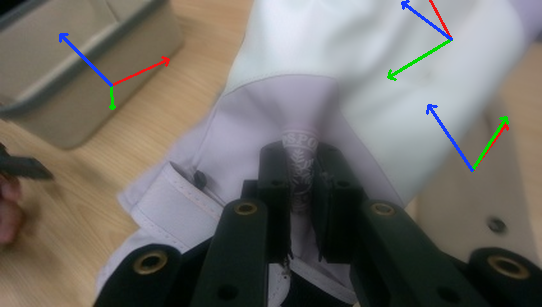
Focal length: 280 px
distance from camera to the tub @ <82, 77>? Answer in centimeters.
Close to 31.7 cm.
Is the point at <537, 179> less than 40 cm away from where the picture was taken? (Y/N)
Y.
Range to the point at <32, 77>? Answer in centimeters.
42.5 cm or so.
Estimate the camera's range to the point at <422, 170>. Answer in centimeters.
About 12.6 cm.
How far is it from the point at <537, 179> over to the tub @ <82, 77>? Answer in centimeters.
I get 48.7 cm.
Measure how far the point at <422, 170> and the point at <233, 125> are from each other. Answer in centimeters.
Best guess: 8.7 cm.
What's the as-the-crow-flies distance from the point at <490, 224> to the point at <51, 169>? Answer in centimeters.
Estimated: 47.1 cm.
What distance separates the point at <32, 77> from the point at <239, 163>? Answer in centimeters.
About 48.4 cm.
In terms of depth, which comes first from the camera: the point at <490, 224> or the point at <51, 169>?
The point at <490, 224> is nearer the lens.
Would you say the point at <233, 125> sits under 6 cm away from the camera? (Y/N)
N.
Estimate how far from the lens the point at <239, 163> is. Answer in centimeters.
The point at <239, 163> sits about 11.8 cm away.
